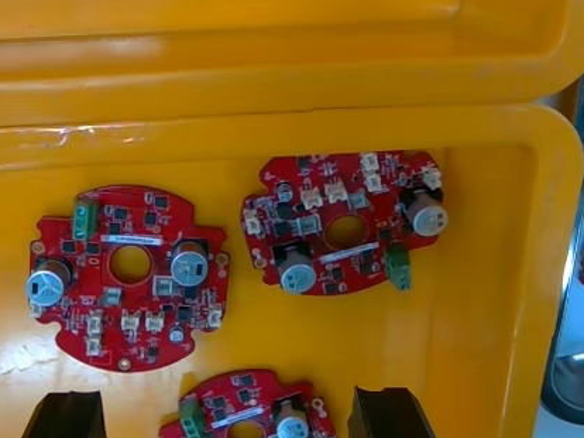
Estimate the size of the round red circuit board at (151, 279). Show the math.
True span ≈ 8.8 cm
Opposite edges: (30, 270), (225, 286)
Span in the image = √((225 − 30)² + (286 − 270)²) = 196 px
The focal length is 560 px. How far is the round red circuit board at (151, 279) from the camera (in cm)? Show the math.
Distance = focal length × true span ÷ span in the image = 560 × 8.8 ÷ 196 = 25.1 cm
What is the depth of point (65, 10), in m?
0.228
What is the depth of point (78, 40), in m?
0.229
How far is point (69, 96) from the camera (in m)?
0.175
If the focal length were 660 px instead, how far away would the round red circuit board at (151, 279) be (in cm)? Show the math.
Distance = focal length × true span ÷ span in the image = 660 × 8.8 ÷ 196 = 29.6 cm
